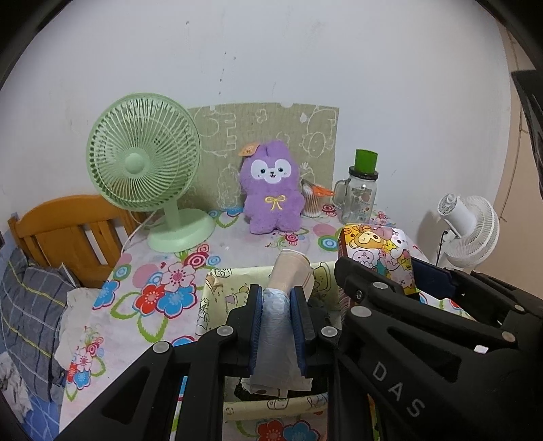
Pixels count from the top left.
By what amount is the green desk fan @ (146, 163) deeper than the cream fabric storage basket @ (217, 291)? Answer: 4.0 cm
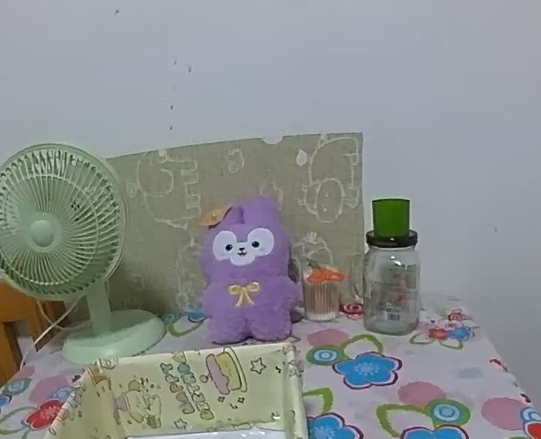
By what amount is the purple plush toy @ (246, 273) deeper than the green desk fan @ (61, 249)? Answer: 9.5 cm
